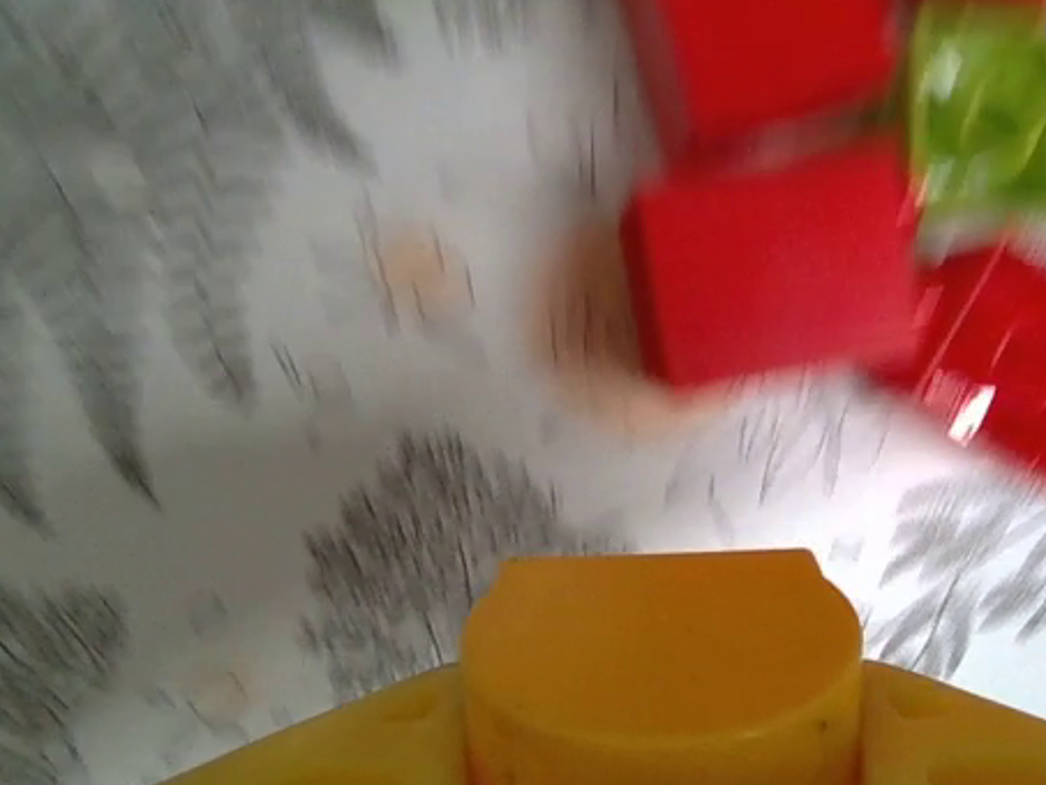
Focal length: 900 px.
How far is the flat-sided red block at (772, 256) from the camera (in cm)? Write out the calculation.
Actual size ≈ 2.8 cm
Endpoints: (762, 171), (786, 368)
Apparent size = √((786 − 762)² + (368 − 171)²) = 198 px
Depth = focal length × actual size ÷ apparent size = 900 × 2.8 ÷ 198 = 12.7 cm
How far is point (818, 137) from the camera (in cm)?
14.4
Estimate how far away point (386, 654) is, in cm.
15.6
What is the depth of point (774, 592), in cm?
8.6
